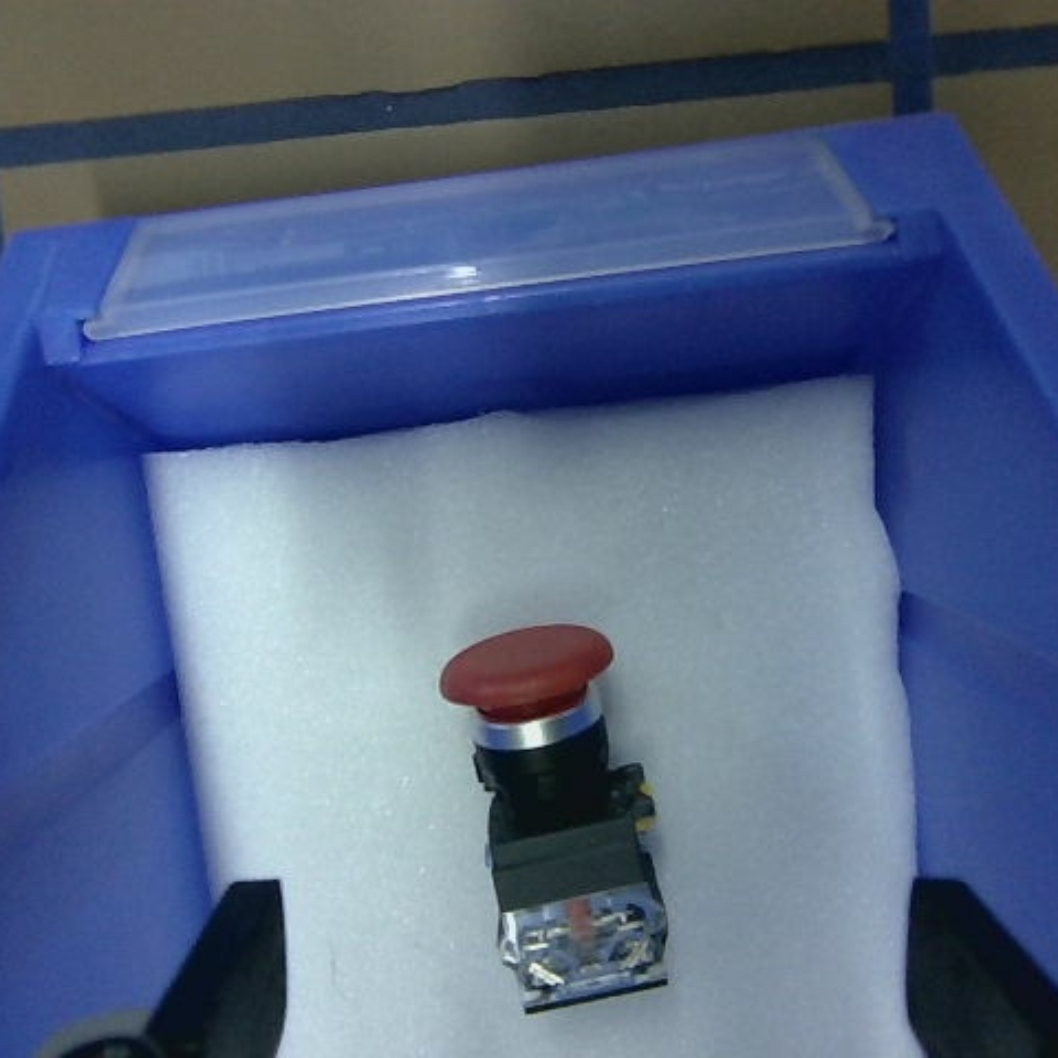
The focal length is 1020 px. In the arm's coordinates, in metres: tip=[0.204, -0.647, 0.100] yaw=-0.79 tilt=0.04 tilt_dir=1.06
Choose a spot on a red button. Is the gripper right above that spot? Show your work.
Red button: at (527, 673)
Spot straight below the gripper: (589, 782)
Error right in the image ≈ -0.013 m
Error up in the image ≈ 0.025 m
Image right, in the arm's axes = (cos(yaw), sin(yaw)) = (cos(-0.79), sin(-0.79)) = (0.704, -0.710)
Image up, in the arm's axes = (-sin(yaw), cos(yaw)) = (0.710, 0.704)
Move = error right · image right + error up · image up = -0.013 · (0.704, -0.710) + 0.025 · (0.710, 0.704) = (0.009, 0.027) m
Goal = tip + move = (0.204, -0.647) + (0.009, 0.027) = (0.213, -0.620) m
Length of the move = √(0.009² + 0.027²) = 0.028 m
Lined up (within 0.02 m)? 0.028 ≥ 0.02, so no
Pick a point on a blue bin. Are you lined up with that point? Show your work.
Blue bin: at (14, 880)
Spot straight below the gripper: (589, 782)
Error right in the image ≈ -0.099 m
Error up in the image ≈ 0.001 m
Image right, in the arm's axes = (cos(yaw), sin(yaw)) = (cos(-0.79), sin(-0.79)) = (0.704, -0.710)
Image up, in the arm's axes = (-sin(yaw), cos(yaw)) = (0.710, 0.704)
Move = error right · image right + error up · image up = -0.099 · (0.704, -0.710) + 0.001 · (0.710, 0.704) = (-0.069, 0.071) m
Goal = tip + move = (0.204, -0.647) + (-0.069, 0.071) = (0.135, -0.576) m
Length of the move = √((-0.069)² + 0.071²) = 0.099 m
Lined up (within 0.02 m)? 0.099 ≥ 0.02, so no
